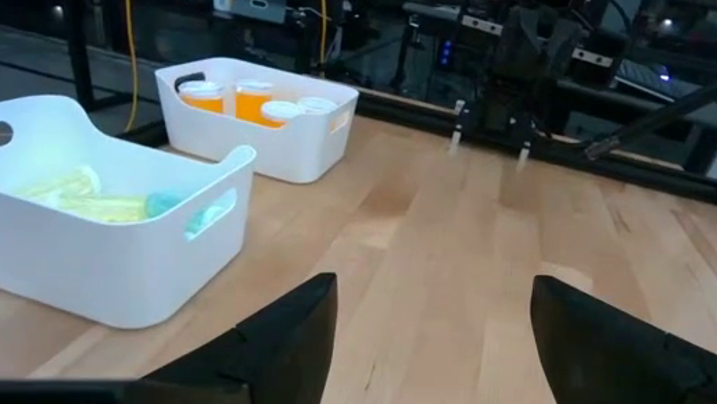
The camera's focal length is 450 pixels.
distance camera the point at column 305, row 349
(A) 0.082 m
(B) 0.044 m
A
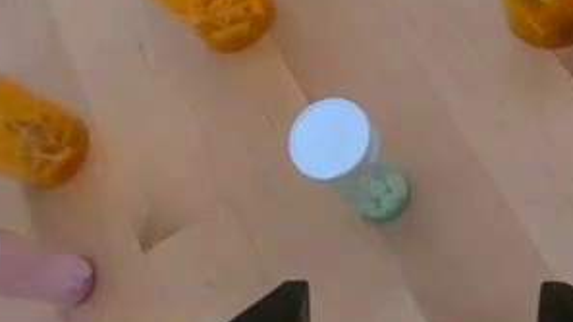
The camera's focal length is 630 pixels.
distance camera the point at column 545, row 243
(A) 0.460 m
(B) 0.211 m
B
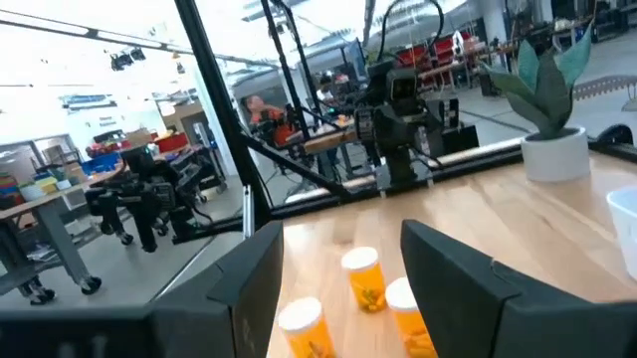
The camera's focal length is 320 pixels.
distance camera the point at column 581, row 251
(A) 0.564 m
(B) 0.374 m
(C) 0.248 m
B
